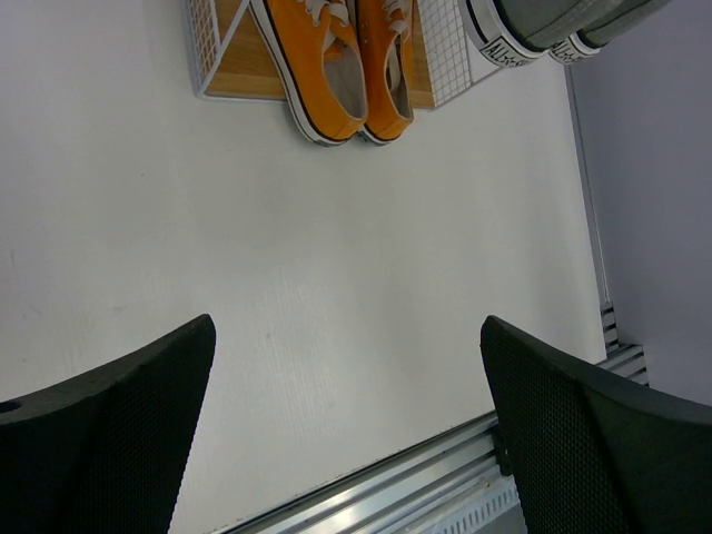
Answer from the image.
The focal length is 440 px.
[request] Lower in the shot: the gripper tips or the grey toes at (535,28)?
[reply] The gripper tips are lower in the shot.
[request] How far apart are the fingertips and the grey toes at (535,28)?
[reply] The gap is 207 mm.
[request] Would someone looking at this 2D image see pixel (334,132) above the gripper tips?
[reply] Yes.
